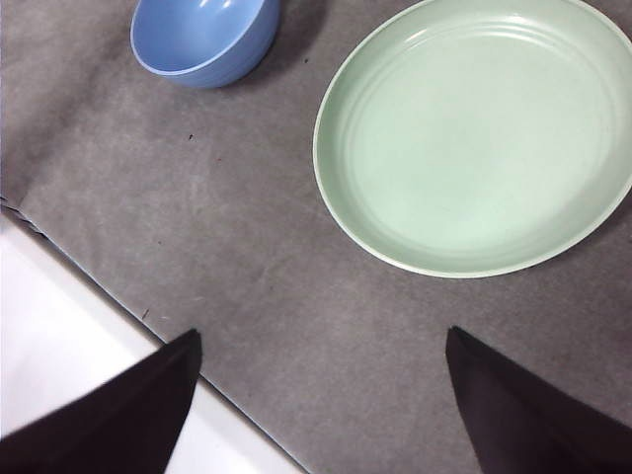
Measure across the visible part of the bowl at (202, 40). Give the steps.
Physical size ≈ 12.0 cm
Edge pixels: (130, 44), (272, 44)
Apparent size = 272 − 130 = 142 px
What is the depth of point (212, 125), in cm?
39.1
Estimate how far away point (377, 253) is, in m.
0.280
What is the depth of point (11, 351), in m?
0.404
